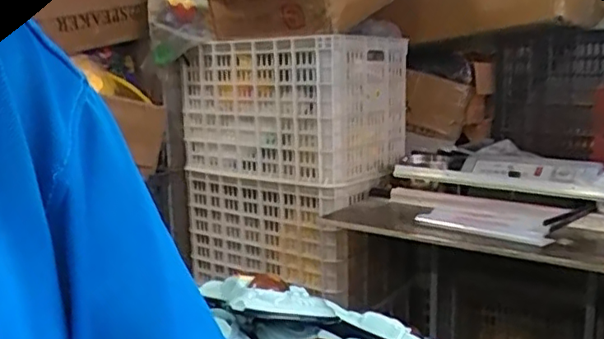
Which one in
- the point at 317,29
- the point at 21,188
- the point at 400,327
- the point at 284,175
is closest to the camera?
the point at 21,188

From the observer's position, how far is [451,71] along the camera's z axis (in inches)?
84.40

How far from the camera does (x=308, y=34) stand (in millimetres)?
1439

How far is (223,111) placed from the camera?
5.489ft

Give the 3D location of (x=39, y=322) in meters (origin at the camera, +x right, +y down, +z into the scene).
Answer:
(-0.088, 0.051, 0.200)

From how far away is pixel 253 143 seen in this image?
162.7 centimetres

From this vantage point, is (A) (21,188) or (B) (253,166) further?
(B) (253,166)

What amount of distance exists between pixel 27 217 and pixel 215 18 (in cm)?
152.6

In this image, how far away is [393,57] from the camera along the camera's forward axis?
63.67 inches

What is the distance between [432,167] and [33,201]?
139.8cm

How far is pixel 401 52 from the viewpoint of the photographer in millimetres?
1668

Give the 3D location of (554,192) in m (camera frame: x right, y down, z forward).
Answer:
(0.558, 0.050, 1.314)

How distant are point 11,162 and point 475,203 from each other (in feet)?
4.285

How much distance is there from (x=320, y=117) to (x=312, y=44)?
17.8cm

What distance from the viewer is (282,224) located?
1.620m

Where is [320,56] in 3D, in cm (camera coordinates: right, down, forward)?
(4.5, -27.5, 144.2)

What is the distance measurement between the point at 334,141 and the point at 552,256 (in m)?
0.597

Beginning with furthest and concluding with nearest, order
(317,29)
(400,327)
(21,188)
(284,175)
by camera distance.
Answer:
(284,175), (317,29), (400,327), (21,188)

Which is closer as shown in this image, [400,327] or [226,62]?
[400,327]

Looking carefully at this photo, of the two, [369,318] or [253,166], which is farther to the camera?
[253,166]

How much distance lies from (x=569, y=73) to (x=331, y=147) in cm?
62.7

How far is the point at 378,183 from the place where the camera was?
1583 mm

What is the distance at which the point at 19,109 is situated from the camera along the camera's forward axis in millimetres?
195
